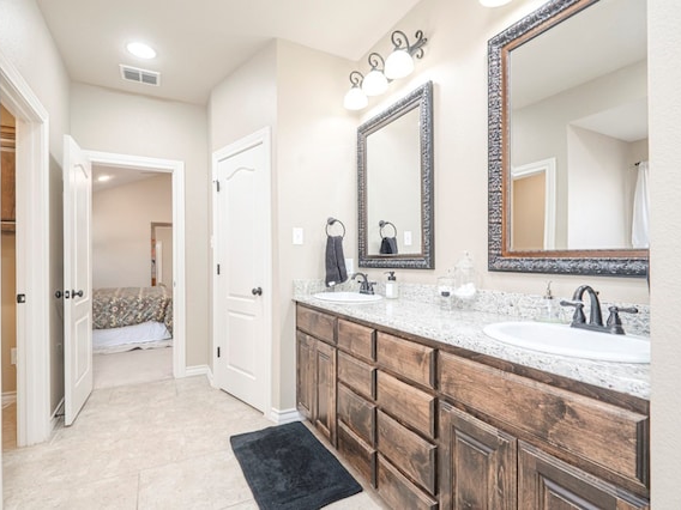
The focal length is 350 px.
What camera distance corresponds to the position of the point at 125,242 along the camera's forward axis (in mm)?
6973

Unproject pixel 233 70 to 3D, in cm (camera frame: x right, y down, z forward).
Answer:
(-91, -157, 294)

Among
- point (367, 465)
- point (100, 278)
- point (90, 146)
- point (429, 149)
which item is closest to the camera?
point (367, 465)

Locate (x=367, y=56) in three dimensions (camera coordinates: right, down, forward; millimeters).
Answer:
(200, -1494, 2642)

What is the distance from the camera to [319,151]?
104 inches

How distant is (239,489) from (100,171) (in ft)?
18.2

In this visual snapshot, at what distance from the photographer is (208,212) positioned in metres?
3.48

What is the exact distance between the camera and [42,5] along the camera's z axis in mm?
2121

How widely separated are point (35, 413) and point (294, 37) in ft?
9.98

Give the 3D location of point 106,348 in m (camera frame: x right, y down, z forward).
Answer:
(-2.91, 1.17, 4.25)

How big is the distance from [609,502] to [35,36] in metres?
3.37

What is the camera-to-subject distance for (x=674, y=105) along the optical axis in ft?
2.22

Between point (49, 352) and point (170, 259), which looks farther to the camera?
point (170, 259)

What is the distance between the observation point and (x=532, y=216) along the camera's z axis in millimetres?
1558

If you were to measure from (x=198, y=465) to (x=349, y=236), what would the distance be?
1.78 metres

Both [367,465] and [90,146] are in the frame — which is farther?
[90,146]

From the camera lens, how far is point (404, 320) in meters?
1.49

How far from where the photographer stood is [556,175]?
149 cm

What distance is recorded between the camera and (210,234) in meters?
3.43

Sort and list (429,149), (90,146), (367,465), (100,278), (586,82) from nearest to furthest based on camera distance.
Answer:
1. (586,82)
2. (367,465)
3. (429,149)
4. (90,146)
5. (100,278)

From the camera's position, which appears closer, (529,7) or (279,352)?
(529,7)

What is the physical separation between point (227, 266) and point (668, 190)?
2814mm

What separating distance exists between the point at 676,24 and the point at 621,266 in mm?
823
